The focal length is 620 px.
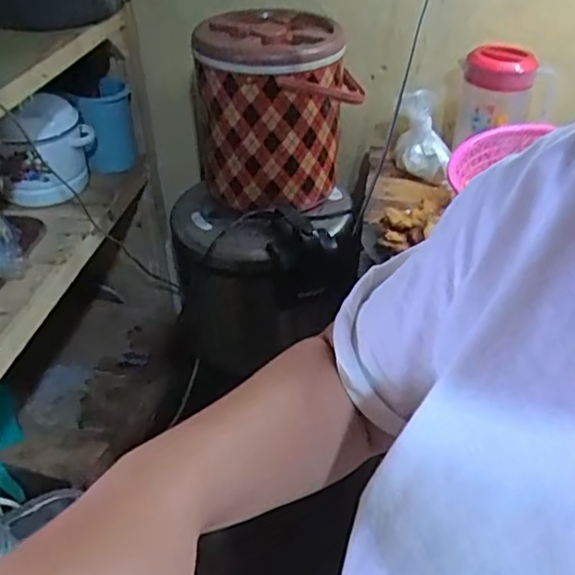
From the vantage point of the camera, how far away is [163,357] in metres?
1.310

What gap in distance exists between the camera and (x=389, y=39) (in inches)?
51.22

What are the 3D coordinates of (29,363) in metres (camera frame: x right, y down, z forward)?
(-0.592, 0.174, 1.417)

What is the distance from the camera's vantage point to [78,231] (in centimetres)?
116.8

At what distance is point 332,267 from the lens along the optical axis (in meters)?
1.128

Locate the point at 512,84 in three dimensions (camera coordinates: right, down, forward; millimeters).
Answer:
(418, -377, 1148)

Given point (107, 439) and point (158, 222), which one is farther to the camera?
point (158, 222)

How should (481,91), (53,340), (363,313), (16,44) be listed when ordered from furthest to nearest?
(53,340) → (481,91) → (16,44) → (363,313)

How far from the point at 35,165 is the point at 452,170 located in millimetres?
768

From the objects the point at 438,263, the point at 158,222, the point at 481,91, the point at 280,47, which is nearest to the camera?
the point at 438,263

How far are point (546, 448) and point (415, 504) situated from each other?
6.1 centimetres

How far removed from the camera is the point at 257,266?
1.112m

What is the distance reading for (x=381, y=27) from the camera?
49.93 inches

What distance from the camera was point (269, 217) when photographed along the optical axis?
1153 mm

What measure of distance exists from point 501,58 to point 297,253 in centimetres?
53.4

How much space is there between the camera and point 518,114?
1.214 m

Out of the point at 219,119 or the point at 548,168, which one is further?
the point at 219,119

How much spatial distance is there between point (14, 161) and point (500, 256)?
3.514 feet

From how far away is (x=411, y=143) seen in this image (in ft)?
4.054

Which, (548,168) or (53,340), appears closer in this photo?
(548,168)

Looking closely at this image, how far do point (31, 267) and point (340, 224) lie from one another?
0.563 m

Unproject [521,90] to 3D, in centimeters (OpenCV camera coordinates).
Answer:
(43.6, -36.8, 115.3)

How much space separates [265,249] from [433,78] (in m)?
0.511
